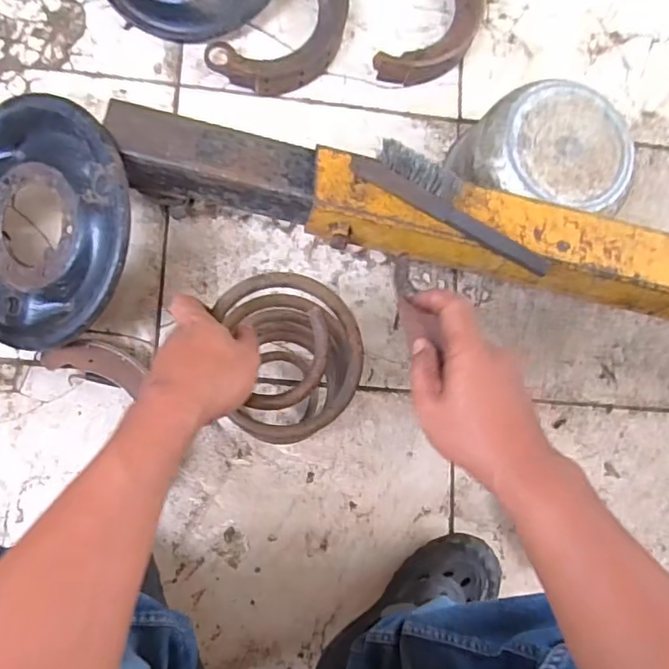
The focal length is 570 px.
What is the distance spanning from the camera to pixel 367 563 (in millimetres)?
709

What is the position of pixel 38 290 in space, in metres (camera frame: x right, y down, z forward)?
(-0.343, -0.047, 0.641)

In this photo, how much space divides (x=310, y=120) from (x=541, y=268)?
39.6cm

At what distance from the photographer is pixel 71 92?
79.6 cm

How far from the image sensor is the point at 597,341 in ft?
2.82

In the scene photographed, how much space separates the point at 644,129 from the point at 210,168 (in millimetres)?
687

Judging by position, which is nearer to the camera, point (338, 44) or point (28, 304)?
point (28, 304)

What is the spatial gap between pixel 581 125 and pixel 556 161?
59 millimetres

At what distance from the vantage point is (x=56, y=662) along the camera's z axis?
221 millimetres

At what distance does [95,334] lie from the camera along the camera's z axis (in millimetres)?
709

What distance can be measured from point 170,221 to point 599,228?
52.7 centimetres

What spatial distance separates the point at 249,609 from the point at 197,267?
1.468 ft

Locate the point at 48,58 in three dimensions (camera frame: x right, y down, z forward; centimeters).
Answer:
(-39.2, -36.6, 80.5)

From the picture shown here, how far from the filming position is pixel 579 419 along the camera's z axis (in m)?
0.83

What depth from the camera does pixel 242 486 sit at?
27.87 inches

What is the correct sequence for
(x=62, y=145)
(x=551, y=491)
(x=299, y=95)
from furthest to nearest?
(x=299, y=95)
(x=62, y=145)
(x=551, y=491)

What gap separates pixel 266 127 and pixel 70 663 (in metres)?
0.74

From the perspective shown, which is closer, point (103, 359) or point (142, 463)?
point (142, 463)

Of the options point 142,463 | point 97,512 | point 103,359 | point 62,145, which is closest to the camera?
point 97,512

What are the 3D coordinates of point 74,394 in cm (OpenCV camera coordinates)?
(-33.4, 8.0, 69.5)

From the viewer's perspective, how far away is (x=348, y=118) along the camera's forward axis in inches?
34.01

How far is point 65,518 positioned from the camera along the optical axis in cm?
26.7

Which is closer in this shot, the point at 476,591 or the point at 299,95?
the point at 476,591
